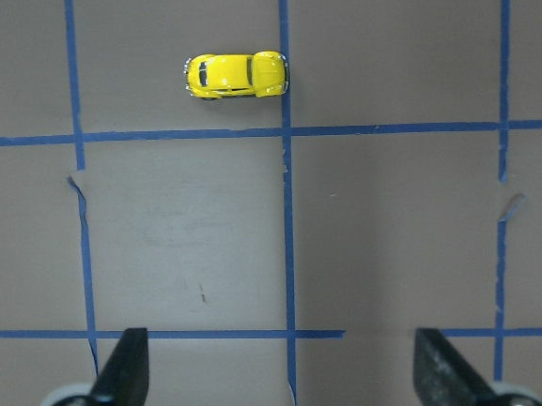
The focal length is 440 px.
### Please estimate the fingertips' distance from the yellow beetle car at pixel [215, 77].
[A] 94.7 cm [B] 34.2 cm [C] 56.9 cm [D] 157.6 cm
B

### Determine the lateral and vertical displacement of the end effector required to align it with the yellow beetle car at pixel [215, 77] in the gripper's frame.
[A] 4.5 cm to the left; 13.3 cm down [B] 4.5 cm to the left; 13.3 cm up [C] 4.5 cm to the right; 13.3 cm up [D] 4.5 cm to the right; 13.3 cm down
B

